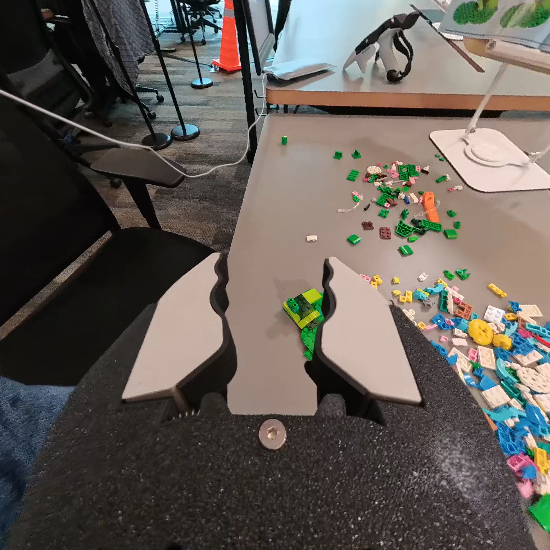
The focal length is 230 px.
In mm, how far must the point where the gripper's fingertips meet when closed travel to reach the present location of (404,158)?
520

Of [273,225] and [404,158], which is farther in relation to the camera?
[404,158]

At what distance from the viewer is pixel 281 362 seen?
0.281 meters

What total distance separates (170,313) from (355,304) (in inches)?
2.75

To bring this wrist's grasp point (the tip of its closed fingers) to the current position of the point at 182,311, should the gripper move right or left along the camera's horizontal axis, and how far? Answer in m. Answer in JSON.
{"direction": "left", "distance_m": 0.035}

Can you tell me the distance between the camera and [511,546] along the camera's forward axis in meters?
0.039

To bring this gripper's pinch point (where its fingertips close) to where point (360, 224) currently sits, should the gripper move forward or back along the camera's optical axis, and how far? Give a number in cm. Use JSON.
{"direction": "forward", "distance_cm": 26.0}

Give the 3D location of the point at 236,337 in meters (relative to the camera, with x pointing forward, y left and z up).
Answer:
(0.299, 0.050, -0.081)

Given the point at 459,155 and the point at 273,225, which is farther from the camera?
the point at 459,155

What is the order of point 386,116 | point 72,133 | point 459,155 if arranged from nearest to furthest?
point 459,155, point 386,116, point 72,133

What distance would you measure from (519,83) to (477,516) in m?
0.963

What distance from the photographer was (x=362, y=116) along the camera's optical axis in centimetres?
61.1

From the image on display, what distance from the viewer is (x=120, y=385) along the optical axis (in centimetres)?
6.2

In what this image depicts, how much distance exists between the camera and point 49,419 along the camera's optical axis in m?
0.237

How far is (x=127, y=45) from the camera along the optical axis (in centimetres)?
174.5

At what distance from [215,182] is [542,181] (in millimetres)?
1580

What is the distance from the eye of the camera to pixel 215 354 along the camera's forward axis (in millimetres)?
70

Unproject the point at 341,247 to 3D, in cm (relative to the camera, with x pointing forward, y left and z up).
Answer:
(37.7, -10.8, 4.6)

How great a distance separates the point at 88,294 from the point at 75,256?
14.7 cm

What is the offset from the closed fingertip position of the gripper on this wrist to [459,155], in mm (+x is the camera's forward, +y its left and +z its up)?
(358, -401, 250)

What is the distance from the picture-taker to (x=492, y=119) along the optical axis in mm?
587

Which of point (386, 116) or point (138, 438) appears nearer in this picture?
point (138, 438)

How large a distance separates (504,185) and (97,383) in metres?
0.652

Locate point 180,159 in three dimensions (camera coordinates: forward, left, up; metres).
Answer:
(1.794, 0.738, 0.901)

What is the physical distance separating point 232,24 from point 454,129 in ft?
10.574

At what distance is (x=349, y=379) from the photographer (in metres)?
0.064

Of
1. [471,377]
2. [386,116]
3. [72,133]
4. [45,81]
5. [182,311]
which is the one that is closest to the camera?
[182,311]
